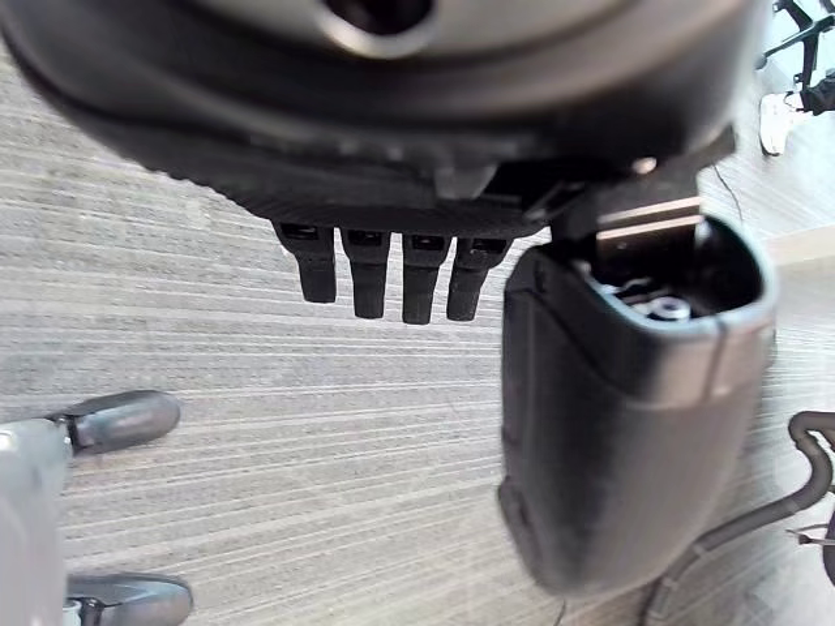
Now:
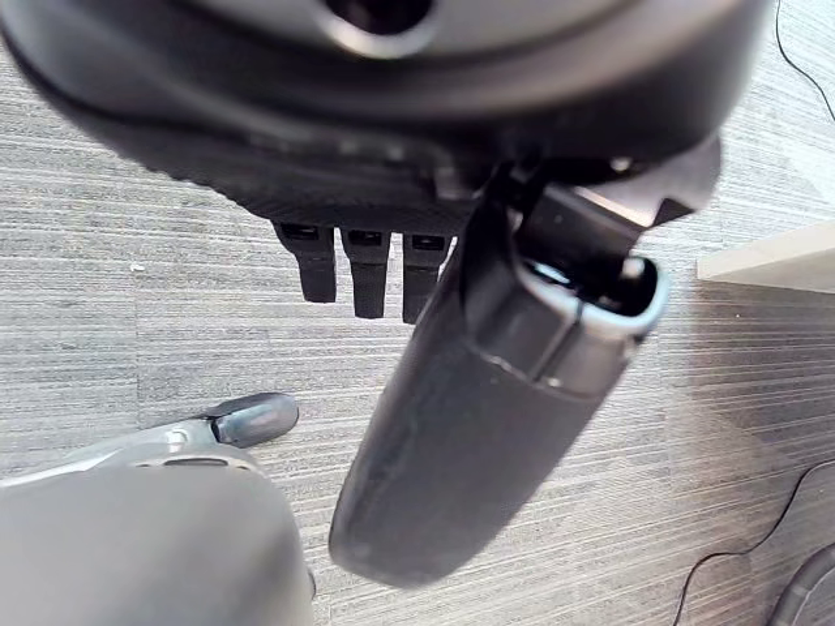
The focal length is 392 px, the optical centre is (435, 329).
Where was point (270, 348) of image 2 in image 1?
[149, 341]
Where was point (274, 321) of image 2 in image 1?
[155, 311]
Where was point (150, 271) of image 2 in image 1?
[4, 247]
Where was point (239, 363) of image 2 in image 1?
[109, 356]
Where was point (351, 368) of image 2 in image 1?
[245, 367]
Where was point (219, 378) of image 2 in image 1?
[84, 372]
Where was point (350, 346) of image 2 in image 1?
[244, 343]
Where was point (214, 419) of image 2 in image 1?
[74, 418]
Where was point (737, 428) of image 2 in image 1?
hidden
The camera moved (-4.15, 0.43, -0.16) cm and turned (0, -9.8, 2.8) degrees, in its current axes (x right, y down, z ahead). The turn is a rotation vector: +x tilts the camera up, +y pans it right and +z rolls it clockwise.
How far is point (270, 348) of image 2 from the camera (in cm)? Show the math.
Same point in image 1: (149, 341)
Lens distortion: small
Corrected for the turn = (149, 341) rotated by (0, 9.8, -2.8) degrees = (242, 351)
Parallax in x = 242 - 270 = -28 px
Pixels from centre = 242 - 435 = -193 px
Depth = (focal length * move right - pixels from centre * move ahead) / parallax = (392 * (-4.15) - (-193) * (-0.16)) / (-28) = (-1626.8 - 30.88) / (-28) = -1657.68 / (-28) = 59.2 cm
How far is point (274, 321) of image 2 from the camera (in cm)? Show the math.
Same point in image 1: (155, 311)
Lens distortion: small
Corrected for the turn = (155, 311) rotated by (0, 9.8, -2.8) degrees = (246, 324)
Parallax in x = 246 - 274 = -28 px
Pixels from centre = 246 - 435 = -189 px
Depth = (focal length * move right - pixels from centre * move ahead) / parallax = (392 * (-4.15) - (-189) * (-0.16)) / (-28) = (-1626.8 - 30.24) / (-28) = -1657.04 / (-28) = 59.2 cm
